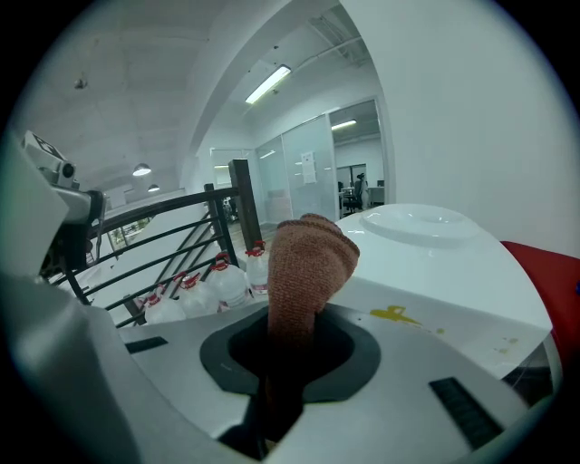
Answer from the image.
Operator: What's the length of the vector from the point at (258,291) to the cloth located at (306,267)? Answer in cm. Leave out the unit. If something is missing from the image, reply 'not visible'.
Robot: 112
